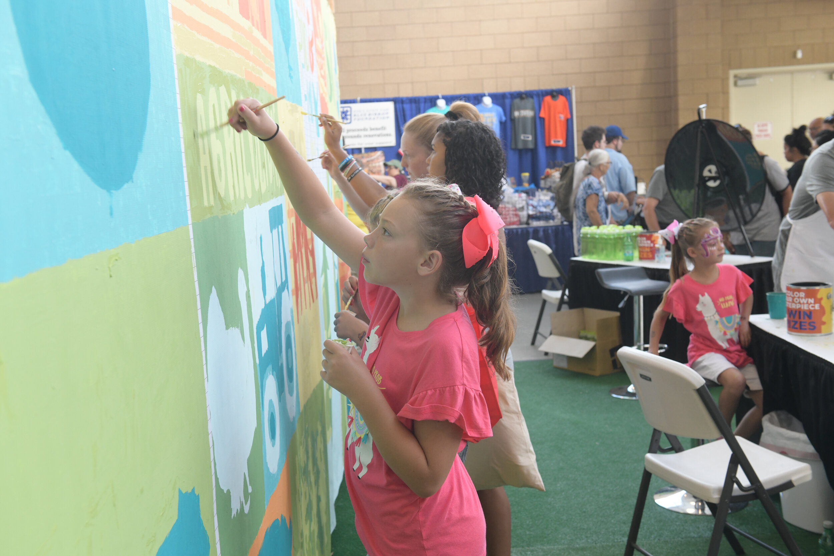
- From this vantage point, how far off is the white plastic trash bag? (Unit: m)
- Depth: 4.03 m.
